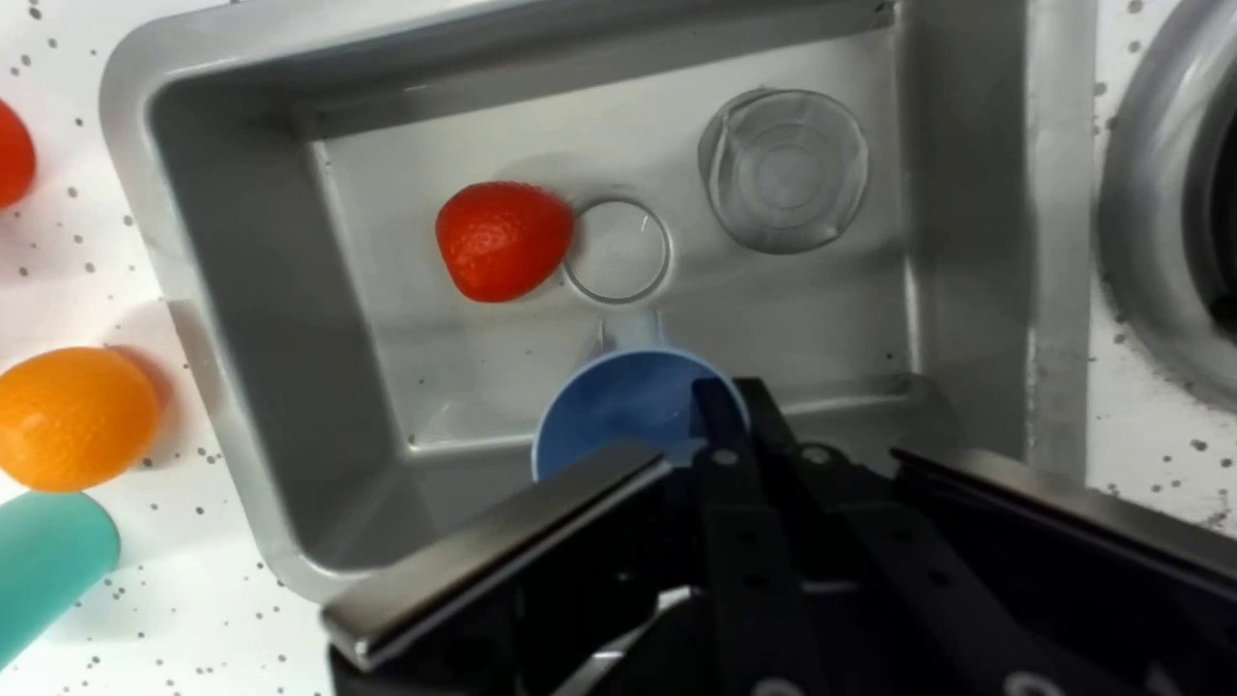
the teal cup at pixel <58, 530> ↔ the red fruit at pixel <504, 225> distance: 0.173 metres
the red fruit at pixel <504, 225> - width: 0.044 metres
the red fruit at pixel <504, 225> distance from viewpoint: 0.227 metres
